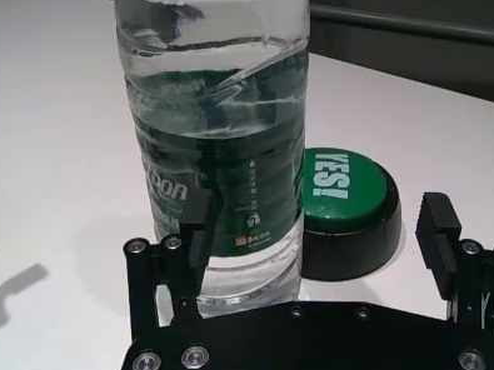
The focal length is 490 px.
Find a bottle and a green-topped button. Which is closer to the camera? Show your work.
Bottle: at (211, 126), depth ≈ 14.3 cm
Green-topped button: at (347, 205), depth ≈ 23.9 cm
Compare the depths: 14.3 < 23.9
Answer: bottle
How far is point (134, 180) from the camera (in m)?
0.31
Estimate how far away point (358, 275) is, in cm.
24.7
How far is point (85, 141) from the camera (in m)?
0.35
